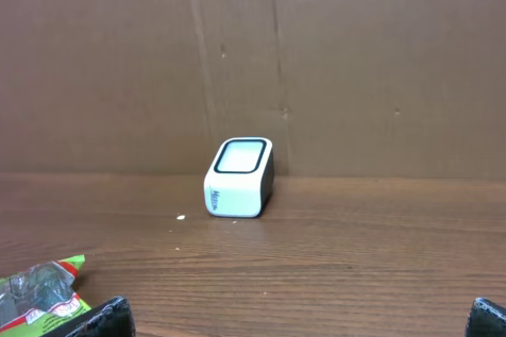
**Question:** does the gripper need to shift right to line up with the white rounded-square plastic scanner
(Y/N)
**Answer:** N

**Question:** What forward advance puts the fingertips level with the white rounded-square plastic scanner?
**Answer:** approx. 40.8 centimeters

